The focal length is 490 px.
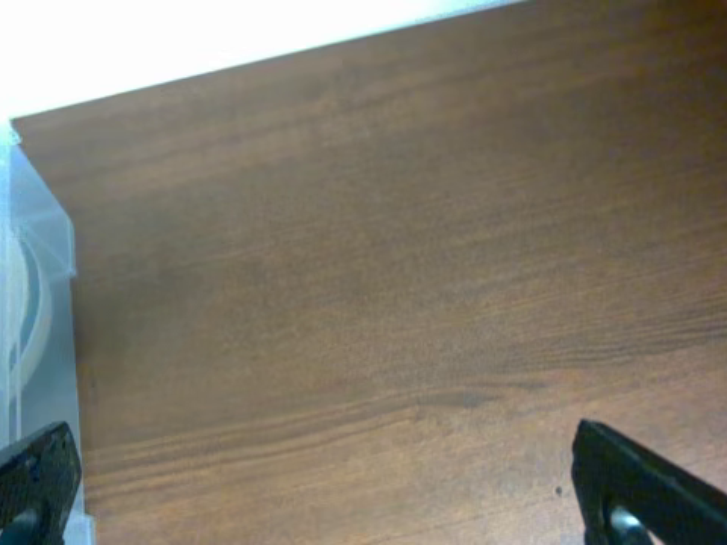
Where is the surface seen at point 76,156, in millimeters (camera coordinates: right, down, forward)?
(-300, -121, 483)

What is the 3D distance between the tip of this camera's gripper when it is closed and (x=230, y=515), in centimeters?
29.7

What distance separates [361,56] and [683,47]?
34.0cm

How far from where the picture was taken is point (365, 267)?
0.431m

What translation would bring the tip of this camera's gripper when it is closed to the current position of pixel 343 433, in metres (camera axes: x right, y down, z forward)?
(-0.006, 0.086, 0.275)

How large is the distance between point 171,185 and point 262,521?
0.314 meters

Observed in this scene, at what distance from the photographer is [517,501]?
13.89 inches

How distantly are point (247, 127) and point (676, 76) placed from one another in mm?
443

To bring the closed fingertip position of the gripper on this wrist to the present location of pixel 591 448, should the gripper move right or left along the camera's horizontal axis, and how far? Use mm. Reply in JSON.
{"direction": "right", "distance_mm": 48}

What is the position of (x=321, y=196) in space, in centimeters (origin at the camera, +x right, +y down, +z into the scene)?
(-4.0, -7.2, 46.4)

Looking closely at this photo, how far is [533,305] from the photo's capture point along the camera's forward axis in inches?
16.47

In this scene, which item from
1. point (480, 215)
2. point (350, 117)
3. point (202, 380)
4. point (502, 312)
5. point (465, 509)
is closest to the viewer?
point (465, 509)

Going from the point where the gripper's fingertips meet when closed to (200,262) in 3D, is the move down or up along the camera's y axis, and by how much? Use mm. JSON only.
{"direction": "up", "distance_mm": 44}

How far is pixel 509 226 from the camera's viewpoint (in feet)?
1.481

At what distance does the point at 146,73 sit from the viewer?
517 millimetres

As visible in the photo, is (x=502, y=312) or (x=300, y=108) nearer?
(x=502, y=312)

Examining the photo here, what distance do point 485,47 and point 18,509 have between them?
1.929ft

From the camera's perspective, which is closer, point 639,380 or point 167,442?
point 167,442

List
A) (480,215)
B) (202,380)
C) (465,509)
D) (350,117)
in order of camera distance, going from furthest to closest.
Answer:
(350,117) → (480,215) → (202,380) → (465,509)

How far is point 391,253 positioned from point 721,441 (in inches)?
10.82

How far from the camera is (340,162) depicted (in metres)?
0.481

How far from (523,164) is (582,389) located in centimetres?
21.4

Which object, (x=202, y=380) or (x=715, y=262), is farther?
(x=715, y=262)

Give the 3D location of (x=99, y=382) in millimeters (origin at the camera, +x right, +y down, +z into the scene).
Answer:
(-216, 90, 381)

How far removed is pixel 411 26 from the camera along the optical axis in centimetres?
56.8

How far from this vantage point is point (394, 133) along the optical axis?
1.634 feet

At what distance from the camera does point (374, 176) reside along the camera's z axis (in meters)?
0.474
